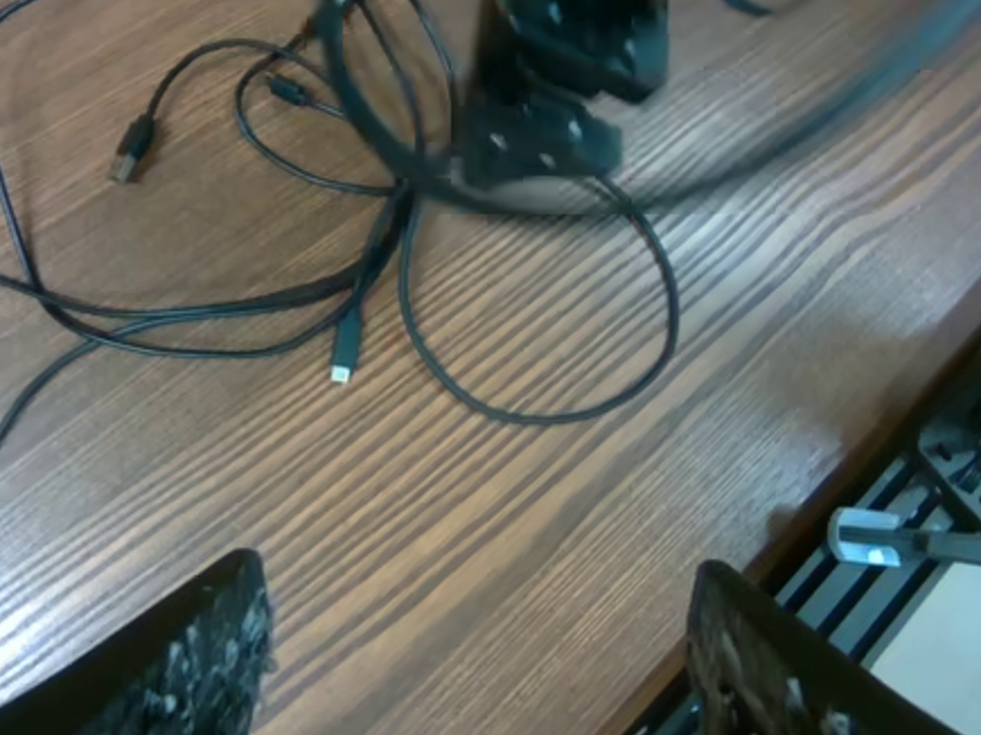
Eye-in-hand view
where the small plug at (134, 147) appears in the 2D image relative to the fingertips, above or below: above
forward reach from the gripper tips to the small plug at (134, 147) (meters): 0.274
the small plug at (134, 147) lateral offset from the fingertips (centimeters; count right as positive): -16.6
